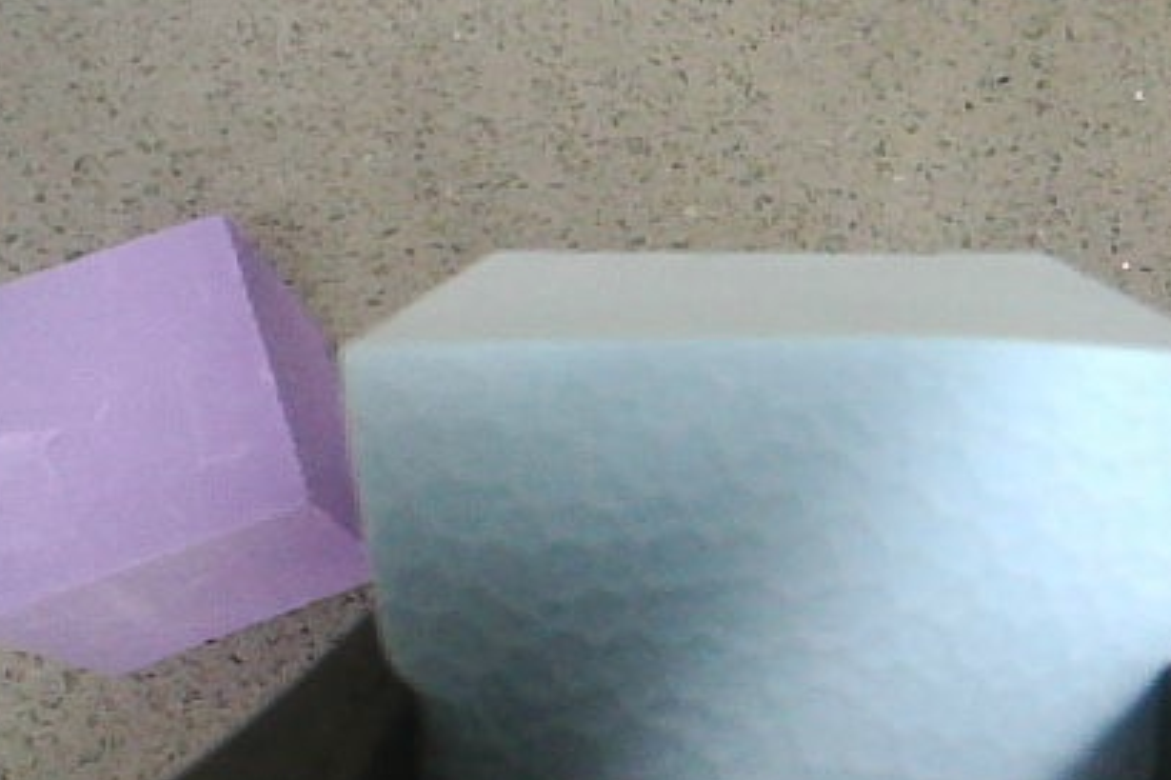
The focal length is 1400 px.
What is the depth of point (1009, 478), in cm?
9.2
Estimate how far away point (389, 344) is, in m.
0.087
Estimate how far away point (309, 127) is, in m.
0.332
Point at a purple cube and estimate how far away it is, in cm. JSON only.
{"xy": [129, 407], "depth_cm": 24.4}
